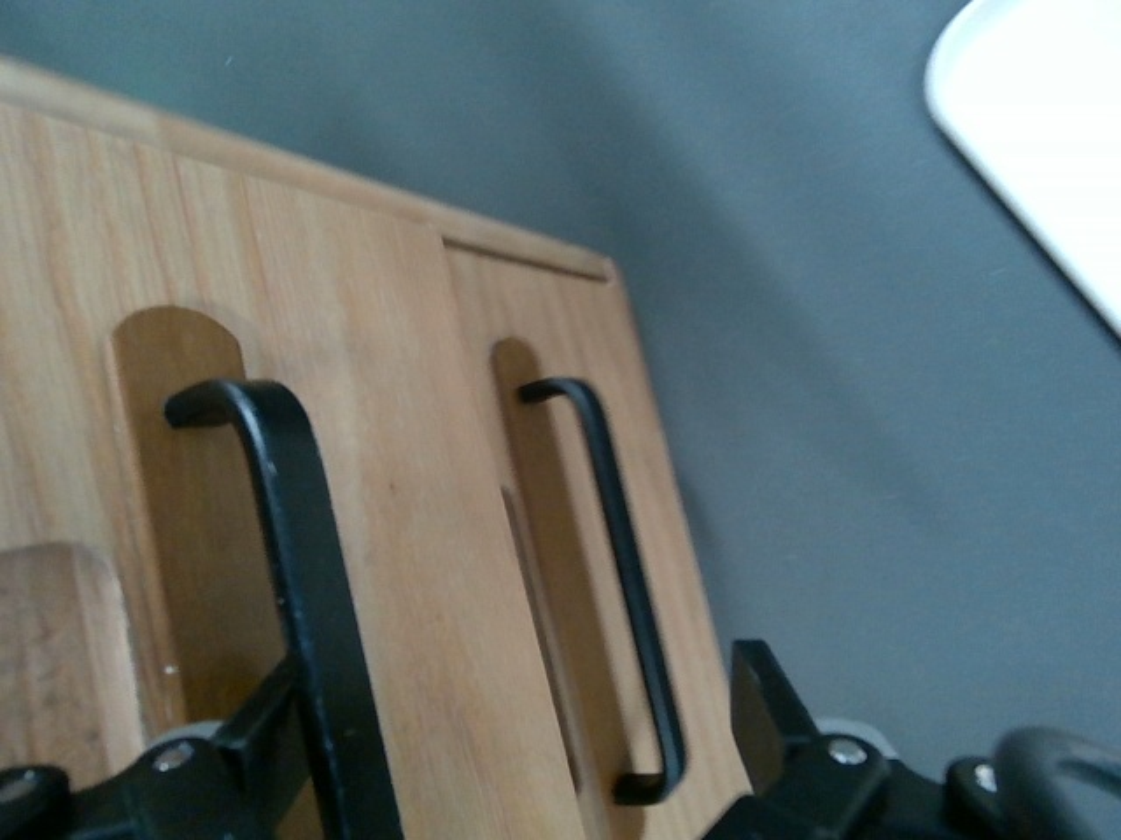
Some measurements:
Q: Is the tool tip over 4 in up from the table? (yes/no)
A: yes
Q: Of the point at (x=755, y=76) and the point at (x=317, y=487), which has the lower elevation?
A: the point at (x=755, y=76)
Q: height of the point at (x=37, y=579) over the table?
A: 11.8 in
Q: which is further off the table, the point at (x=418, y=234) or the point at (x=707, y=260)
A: the point at (x=418, y=234)
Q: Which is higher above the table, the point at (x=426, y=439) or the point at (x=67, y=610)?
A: the point at (x=67, y=610)
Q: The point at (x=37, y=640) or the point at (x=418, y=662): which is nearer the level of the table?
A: the point at (x=418, y=662)
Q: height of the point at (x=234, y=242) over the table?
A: 9.6 in
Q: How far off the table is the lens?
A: 13.9 in
